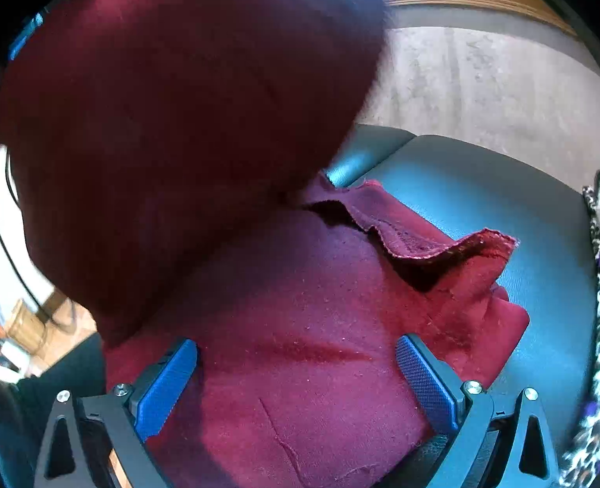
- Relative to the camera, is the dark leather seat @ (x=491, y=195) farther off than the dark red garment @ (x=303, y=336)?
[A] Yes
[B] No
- A
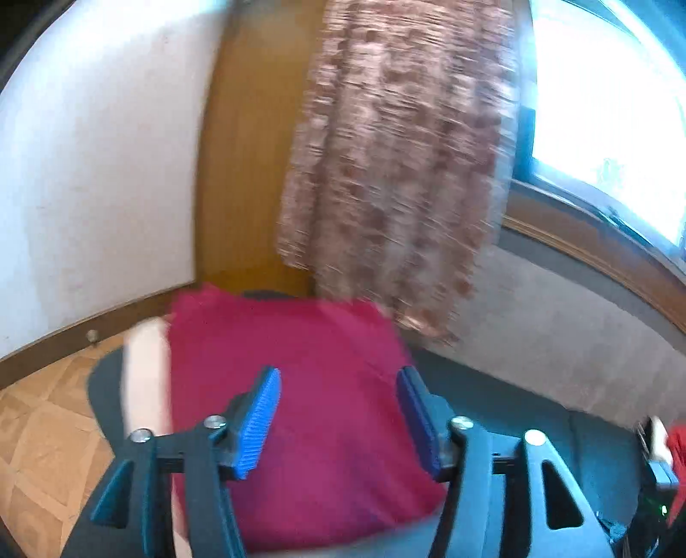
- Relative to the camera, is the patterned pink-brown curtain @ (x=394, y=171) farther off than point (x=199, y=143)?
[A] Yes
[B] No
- B
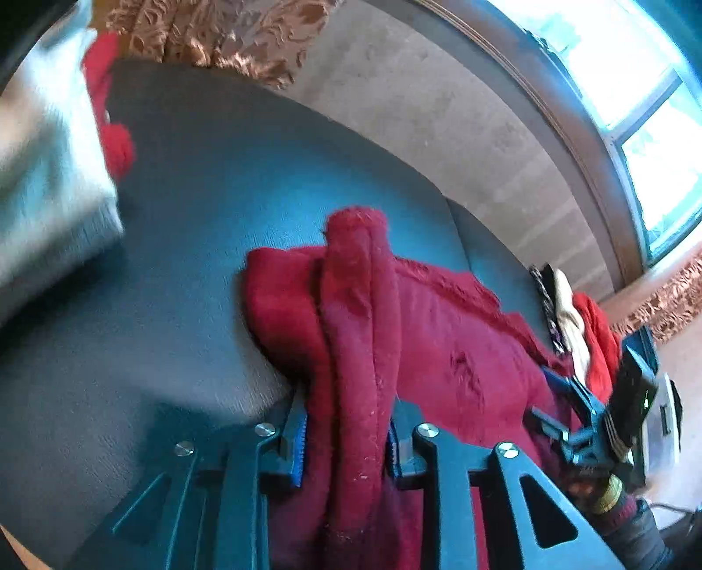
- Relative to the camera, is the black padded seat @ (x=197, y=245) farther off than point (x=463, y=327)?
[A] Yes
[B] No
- B
